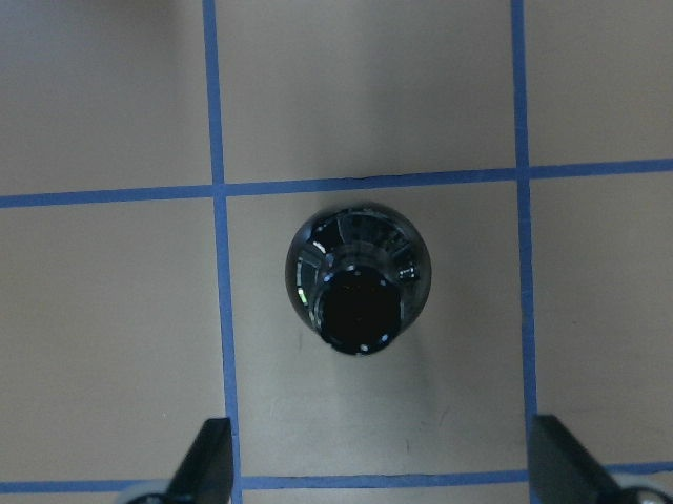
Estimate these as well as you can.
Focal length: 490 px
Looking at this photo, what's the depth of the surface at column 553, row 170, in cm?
Looks like 37.9 cm.
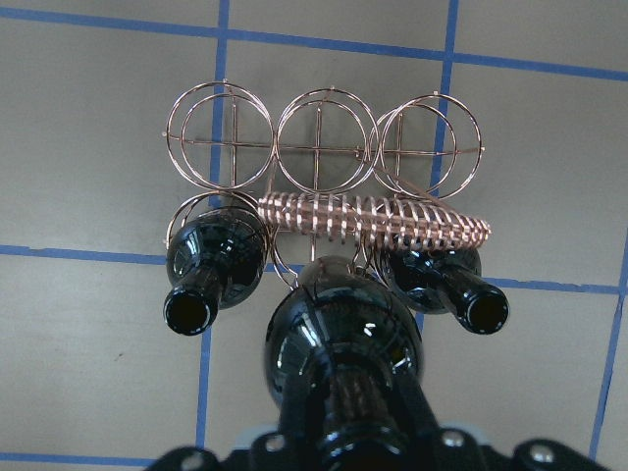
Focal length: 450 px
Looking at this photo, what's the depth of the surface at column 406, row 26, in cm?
Looks like 47.2 cm.
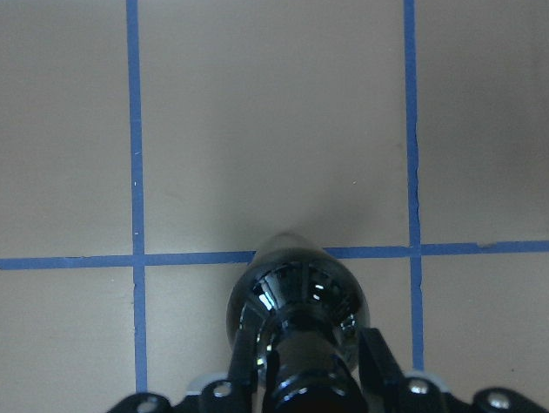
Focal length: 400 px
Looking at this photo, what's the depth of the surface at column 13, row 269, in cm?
Looks like 35.5 cm.
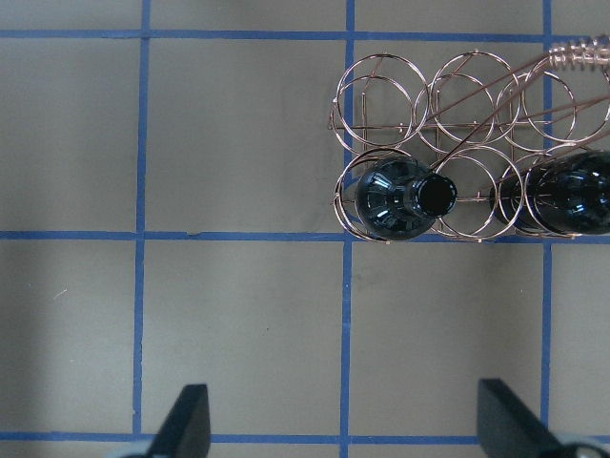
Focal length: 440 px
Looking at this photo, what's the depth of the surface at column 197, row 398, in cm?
Looks like 13.2 cm.
